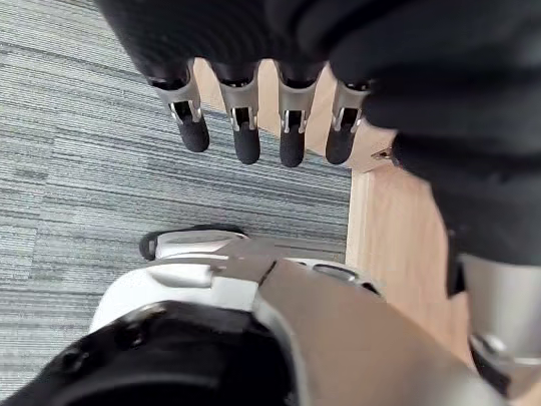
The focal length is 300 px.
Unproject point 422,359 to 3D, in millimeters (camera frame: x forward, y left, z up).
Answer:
(69, -36, -37)

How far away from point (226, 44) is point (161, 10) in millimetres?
14

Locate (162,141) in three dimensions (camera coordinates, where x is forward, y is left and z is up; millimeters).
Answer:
(606, 208, 118)

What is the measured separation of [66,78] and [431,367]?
0.695m

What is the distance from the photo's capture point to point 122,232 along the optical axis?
566 millimetres

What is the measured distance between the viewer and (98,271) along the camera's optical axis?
547mm

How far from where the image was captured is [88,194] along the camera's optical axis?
559mm

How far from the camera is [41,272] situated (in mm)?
523

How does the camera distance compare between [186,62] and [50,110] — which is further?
[50,110]

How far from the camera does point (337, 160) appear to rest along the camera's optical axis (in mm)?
174

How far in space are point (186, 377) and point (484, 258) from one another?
8.7 centimetres

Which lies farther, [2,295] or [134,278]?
[2,295]

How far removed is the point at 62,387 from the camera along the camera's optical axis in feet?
0.200

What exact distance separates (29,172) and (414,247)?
0.755m

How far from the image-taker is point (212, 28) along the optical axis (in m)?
0.066

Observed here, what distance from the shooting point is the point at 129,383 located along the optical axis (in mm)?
82

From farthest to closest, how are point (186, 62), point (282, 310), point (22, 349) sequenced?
point (22, 349) > point (186, 62) > point (282, 310)

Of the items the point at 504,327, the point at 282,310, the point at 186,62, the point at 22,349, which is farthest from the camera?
the point at 22,349

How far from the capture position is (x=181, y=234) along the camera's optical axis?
1.948ft

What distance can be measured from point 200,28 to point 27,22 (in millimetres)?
706

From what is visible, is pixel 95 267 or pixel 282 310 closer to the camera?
pixel 282 310

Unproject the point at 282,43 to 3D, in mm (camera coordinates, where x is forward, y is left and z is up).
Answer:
(66, -3, 34)

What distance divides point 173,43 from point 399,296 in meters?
0.686
